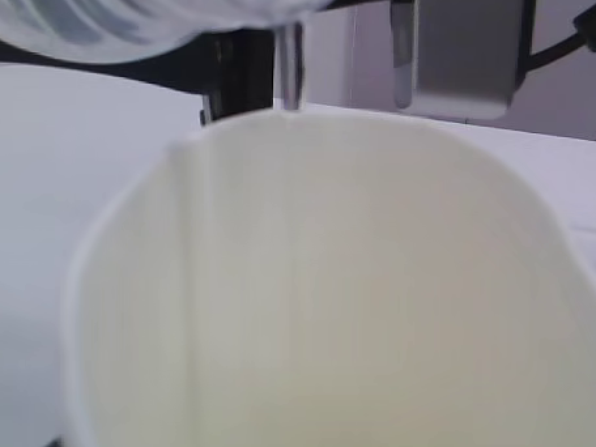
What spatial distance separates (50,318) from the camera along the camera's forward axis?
310mm

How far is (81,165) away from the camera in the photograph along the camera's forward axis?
1.462 feet

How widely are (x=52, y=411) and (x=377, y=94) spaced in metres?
1.807

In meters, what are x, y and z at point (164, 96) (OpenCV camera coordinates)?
(-0.115, -0.110, 0.559)

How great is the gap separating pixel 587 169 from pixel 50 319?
1.227 ft

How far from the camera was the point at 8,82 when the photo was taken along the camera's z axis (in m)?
0.576

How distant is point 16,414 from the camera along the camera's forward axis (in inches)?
10.23

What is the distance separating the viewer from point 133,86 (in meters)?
0.575

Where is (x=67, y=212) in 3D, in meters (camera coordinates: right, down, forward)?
(-0.139, -0.007, 0.392)

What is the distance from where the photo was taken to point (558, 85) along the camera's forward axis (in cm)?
183.7

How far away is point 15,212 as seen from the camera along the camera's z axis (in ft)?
1.282

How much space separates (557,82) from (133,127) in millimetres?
1619

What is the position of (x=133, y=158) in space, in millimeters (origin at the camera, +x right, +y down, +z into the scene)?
(-115, -45, 455)

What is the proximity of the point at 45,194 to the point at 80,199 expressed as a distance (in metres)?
0.024

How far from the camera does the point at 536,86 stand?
1854 millimetres

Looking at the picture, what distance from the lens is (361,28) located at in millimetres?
1874
